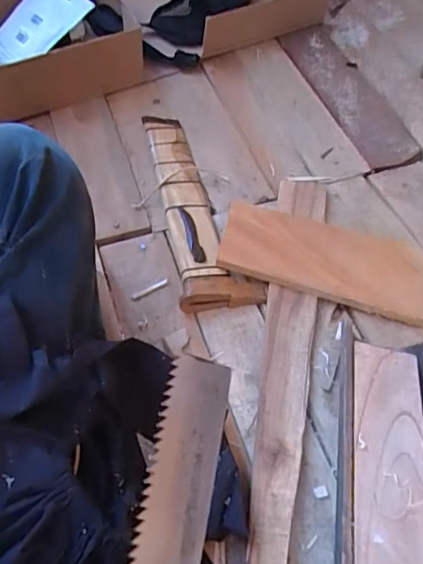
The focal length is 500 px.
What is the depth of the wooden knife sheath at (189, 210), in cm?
65.8
